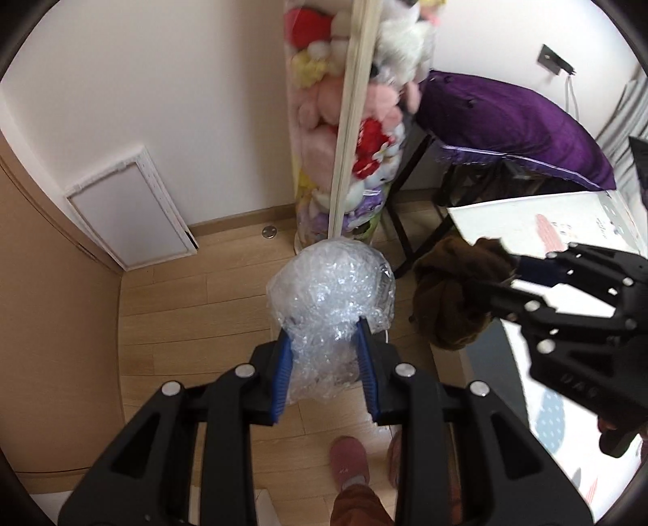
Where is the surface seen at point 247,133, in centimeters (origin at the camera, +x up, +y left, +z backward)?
(36.6, 22.1, -61.2)

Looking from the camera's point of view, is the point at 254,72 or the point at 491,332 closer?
the point at 491,332

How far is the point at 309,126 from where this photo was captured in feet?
1.364

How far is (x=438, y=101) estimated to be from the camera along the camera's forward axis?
40.0 centimetres

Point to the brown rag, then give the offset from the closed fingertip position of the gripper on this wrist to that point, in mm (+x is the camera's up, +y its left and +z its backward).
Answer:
(453, 291), offset (17, -77, -4)

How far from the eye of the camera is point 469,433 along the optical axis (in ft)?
0.164

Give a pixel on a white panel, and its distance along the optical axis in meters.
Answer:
[129, 206], 0.630 meters

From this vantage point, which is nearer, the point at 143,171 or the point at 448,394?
the point at 448,394

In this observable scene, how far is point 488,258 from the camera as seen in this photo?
0.408 ft

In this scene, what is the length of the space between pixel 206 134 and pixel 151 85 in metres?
0.227

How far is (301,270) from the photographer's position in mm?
110

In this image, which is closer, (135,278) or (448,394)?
(448,394)

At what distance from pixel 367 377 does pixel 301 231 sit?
0.720 metres

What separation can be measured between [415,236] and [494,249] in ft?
2.970

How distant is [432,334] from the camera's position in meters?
0.146

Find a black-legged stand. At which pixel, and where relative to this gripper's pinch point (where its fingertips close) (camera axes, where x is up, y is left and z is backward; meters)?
(410, 166), offset (0.370, -0.294, -0.653)

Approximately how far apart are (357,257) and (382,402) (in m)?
0.067

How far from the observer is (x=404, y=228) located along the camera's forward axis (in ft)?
3.288

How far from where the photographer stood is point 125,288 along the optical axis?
2.705ft

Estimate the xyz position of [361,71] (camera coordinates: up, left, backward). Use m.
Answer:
(0.267, -0.051, -0.270)
